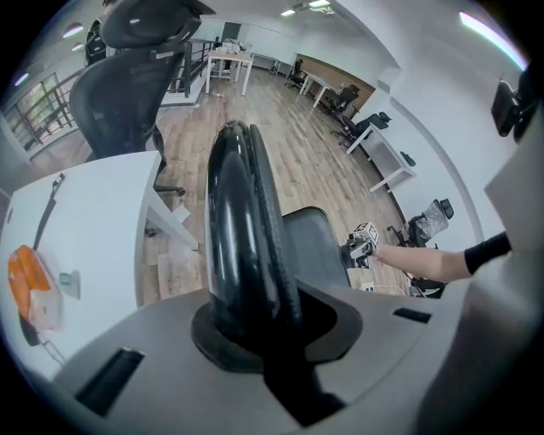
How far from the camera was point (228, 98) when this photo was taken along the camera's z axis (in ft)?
5.544

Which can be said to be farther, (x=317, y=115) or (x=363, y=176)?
(x=317, y=115)

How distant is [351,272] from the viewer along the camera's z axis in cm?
110.9

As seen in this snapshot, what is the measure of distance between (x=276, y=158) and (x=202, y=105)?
57.35 inches

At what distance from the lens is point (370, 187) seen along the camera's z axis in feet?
6.483

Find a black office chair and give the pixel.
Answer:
(118,93)

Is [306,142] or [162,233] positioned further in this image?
[306,142]

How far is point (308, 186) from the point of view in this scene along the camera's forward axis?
4.586 ft

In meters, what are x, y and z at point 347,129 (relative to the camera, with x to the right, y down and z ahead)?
(1.840, -2.140, 2.561)

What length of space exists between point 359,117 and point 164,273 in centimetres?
422.2

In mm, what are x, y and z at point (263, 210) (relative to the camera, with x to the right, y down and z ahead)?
(-5, -3, 69)

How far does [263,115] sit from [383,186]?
278.7 centimetres

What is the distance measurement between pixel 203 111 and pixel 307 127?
174.8 centimetres

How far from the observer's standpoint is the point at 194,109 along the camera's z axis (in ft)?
4.394

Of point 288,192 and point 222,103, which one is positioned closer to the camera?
point 288,192

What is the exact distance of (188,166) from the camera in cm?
101.1

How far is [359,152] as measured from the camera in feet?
8.245

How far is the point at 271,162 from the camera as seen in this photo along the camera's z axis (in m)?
1.354
